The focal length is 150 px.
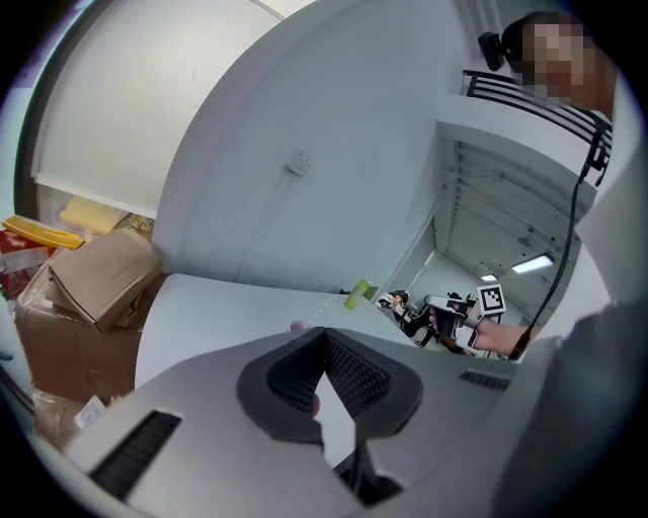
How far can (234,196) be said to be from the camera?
442 mm

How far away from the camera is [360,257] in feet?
3.917

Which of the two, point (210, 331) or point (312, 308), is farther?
point (312, 308)

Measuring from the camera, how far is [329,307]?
2.376 feet

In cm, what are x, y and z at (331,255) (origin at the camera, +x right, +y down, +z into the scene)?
(5.3, -1.4, 94.1)

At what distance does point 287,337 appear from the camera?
0.302 ft

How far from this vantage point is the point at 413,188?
3.863ft

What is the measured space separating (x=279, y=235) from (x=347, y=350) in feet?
2.001

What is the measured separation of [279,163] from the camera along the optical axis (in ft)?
1.550

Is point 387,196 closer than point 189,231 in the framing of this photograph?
No

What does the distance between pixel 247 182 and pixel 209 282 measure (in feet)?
1.162

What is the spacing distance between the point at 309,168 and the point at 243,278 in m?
0.542

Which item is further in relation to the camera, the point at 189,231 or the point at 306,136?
the point at 306,136

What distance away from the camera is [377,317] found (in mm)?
897

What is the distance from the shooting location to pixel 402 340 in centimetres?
78.0

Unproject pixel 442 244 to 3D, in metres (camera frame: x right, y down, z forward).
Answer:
(3.936, -0.441, 4.255)

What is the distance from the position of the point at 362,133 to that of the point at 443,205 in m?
2.788

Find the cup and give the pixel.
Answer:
(296, 326)
